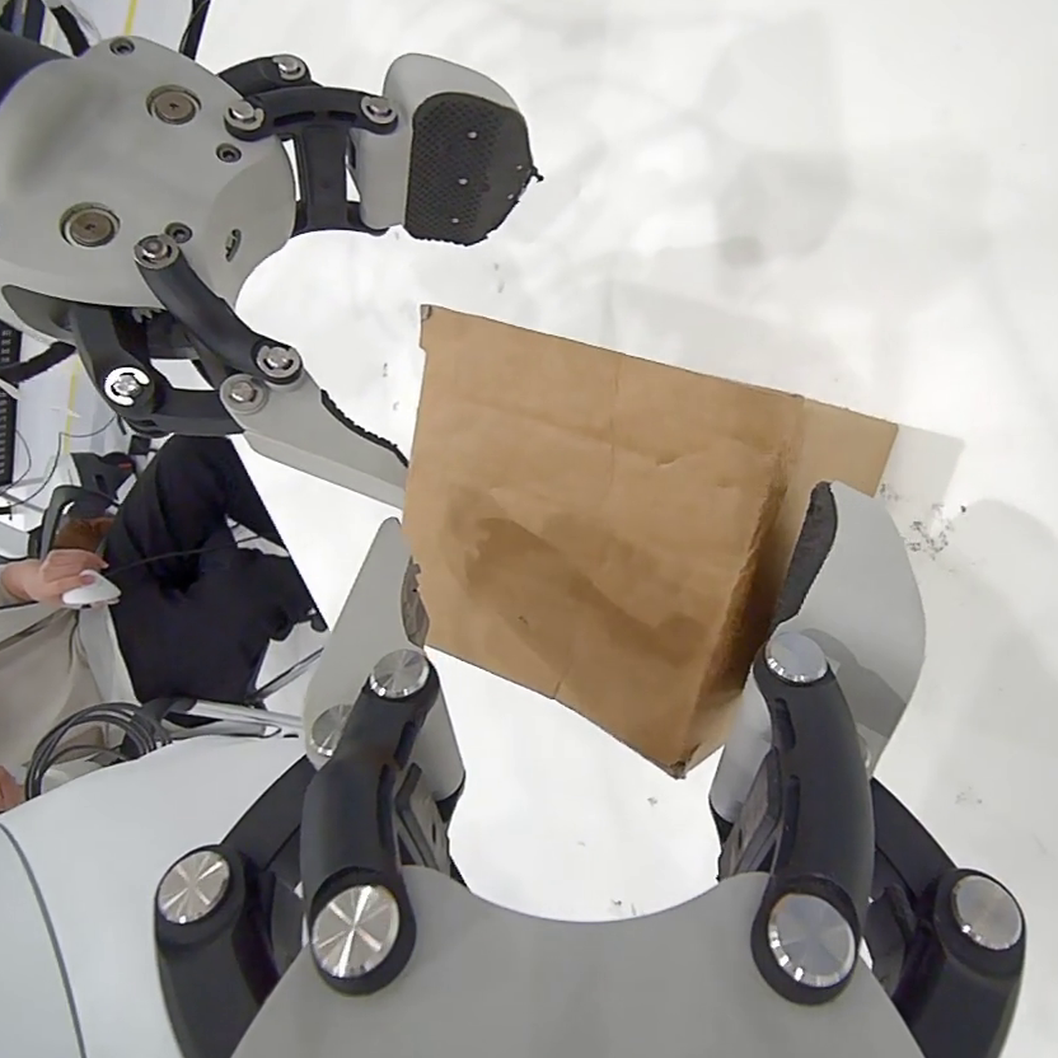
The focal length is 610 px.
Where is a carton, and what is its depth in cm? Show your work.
Position in the image: (593, 525)
Endpoints: (580, 714), (665, 365)
Size in the image = sqrt((665 - 580)**2 + (714 - 365)**2) = 359 px
True size ~ 7.6 cm
Depth = focal length * true size / size in the image = 610 * 7.6 / 359 = 12.9 cm
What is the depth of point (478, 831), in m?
0.301
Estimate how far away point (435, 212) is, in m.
0.194
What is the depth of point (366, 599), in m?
0.102
